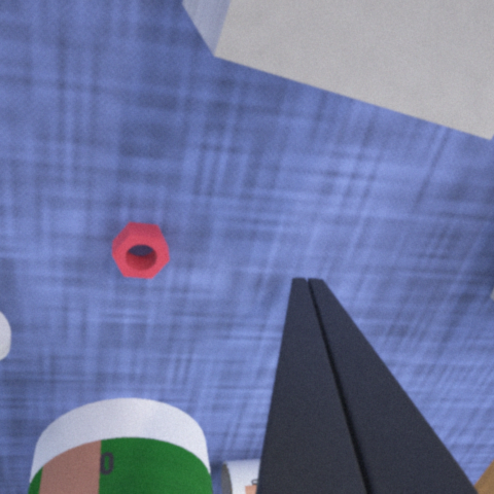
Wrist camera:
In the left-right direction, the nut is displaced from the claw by 4.5 centimetres to the left.
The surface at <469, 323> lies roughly 6.6 centimetres from the fingertips.
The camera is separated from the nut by 13.4 centimetres.
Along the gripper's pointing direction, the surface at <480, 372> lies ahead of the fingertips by 1.7 centimetres.
